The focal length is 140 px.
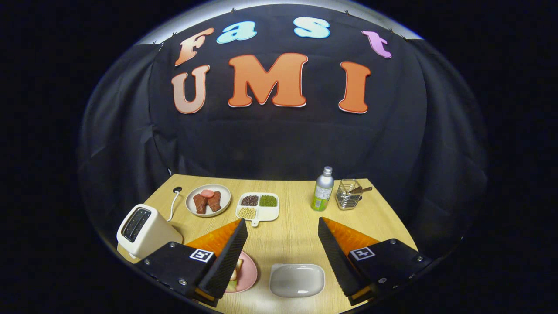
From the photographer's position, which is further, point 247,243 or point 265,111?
point 265,111

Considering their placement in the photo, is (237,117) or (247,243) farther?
(237,117)

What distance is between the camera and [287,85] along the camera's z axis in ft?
1.746

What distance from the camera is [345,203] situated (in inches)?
18.21

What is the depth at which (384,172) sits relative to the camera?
69.0 centimetres

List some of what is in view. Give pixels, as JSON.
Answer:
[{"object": "toaster", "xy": [145, 230]}, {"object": "pink plate", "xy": [249, 272]}]

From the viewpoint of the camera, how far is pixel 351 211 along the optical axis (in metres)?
0.462

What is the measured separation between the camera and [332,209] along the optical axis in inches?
19.00

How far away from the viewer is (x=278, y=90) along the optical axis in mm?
550

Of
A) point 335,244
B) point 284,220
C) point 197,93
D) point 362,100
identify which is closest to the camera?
point 335,244

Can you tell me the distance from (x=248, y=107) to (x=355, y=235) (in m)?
0.664

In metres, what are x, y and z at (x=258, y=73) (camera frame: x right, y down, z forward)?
(-0.108, -0.456, 0.506)

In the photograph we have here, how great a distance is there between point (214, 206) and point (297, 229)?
31.3cm

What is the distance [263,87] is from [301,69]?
0.629 ft

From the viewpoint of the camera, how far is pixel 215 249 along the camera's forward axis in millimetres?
78

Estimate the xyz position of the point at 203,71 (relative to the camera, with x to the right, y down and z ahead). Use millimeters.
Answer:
(-409, -540, 500)

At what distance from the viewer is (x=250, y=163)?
760 mm

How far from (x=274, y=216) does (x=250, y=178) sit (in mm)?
406
